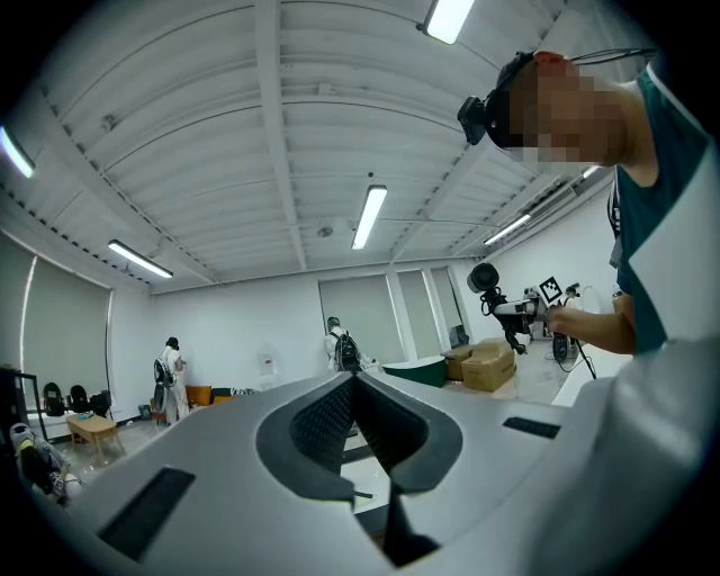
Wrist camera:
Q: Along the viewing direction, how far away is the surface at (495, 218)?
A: approximately 281 centimetres
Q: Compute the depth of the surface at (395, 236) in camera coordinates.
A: approximately 320 centimetres
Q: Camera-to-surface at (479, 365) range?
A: approximately 223 centimetres
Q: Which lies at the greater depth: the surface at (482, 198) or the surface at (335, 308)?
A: the surface at (335, 308)
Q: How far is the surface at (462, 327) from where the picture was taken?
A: approximately 409 centimetres
